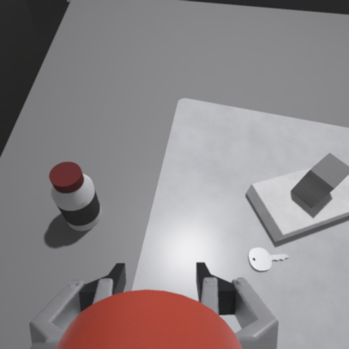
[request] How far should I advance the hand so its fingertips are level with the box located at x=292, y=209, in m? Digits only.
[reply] 0.18
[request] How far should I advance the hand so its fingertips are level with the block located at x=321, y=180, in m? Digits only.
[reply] 0.16
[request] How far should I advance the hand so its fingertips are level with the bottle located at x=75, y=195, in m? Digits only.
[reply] 0.11
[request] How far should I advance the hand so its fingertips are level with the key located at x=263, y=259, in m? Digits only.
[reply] 0.15
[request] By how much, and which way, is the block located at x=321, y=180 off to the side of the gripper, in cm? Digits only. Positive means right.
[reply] +18
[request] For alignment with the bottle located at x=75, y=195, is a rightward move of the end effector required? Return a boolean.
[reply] False
